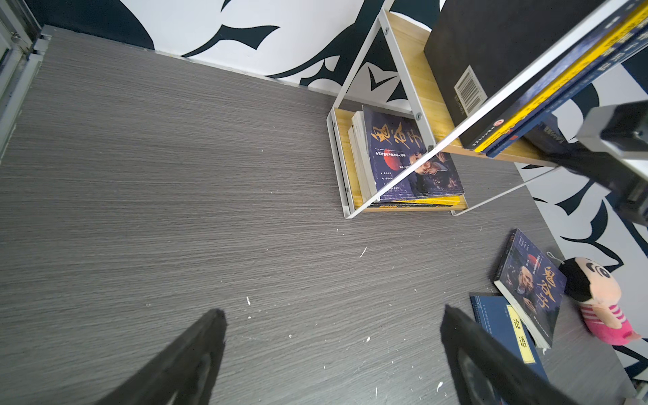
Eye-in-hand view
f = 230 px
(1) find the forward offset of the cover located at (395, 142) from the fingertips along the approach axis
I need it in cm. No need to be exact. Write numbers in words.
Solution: Thirty-three centimetres
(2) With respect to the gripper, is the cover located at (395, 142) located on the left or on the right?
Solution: Right
